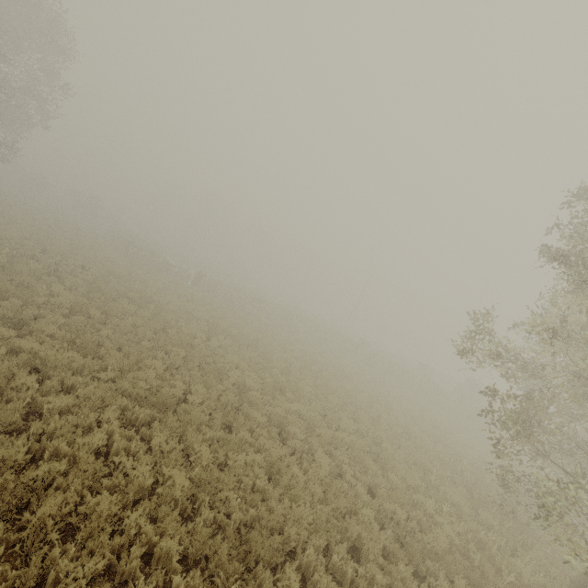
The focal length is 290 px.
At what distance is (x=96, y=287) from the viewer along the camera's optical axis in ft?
47.2

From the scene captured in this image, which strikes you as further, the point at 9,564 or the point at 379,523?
the point at 379,523

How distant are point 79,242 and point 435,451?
92.5 feet

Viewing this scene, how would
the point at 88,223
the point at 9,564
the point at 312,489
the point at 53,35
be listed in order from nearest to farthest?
1. the point at 9,564
2. the point at 312,489
3. the point at 53,35
4. the point at 88,223

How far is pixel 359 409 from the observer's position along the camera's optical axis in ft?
48.1

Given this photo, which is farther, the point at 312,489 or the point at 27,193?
the point at 27,193

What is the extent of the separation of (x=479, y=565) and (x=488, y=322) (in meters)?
6.90

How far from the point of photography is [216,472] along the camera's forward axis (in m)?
6.10

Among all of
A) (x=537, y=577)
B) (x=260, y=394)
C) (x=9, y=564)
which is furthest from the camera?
(x=260, y=394)

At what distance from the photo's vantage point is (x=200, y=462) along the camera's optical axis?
674 cm

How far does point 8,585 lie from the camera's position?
361cm

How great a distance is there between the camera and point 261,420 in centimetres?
952

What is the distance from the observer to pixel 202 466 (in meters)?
6.79

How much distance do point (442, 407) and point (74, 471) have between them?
1112 inches

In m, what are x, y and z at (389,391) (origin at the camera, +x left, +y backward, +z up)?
(-7.29, -22.53, -7.50)

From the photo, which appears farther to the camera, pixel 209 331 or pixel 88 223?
pixel 88 223

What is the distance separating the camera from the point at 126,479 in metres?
5.61

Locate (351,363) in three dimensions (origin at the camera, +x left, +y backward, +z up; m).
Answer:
(-5.30, -27.16, -6.41)

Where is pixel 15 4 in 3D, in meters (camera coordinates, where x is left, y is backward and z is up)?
(19.37, -20.42, 20.13)

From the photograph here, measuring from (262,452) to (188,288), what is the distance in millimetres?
19958

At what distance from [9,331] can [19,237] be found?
1502cm

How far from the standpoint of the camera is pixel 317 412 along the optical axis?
12.2 metres

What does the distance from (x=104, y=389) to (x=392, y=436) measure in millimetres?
12205
